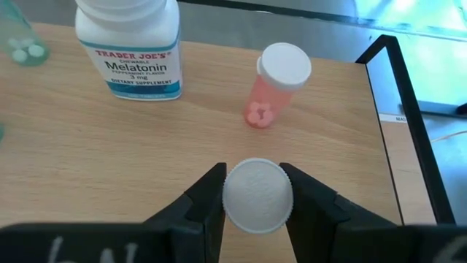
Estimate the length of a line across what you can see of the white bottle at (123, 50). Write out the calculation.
Physical size ≈ 4.9 cm
Opposite edges: (86, 50), (179, 50)
Size in pixels = 179 - 86 = 93 px
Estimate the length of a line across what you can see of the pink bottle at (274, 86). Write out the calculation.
Physical size ≈ 2.3 cm
Opposite edges: (257, 73), (290, 98)
Size in pixels = sqrt((290 - 257)^2 + (98 - 73)^2) = 41 px
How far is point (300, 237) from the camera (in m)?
0.084
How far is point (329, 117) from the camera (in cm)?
18.8
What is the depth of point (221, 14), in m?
1.532
